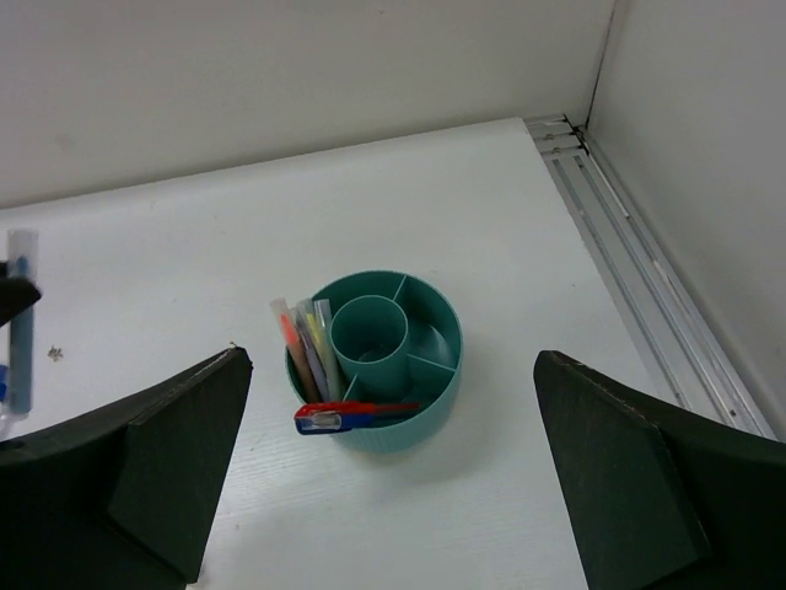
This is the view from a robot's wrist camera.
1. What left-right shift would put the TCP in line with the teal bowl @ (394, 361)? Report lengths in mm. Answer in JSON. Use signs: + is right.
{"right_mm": 4}
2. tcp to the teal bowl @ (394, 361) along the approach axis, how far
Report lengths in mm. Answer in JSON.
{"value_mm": 125}
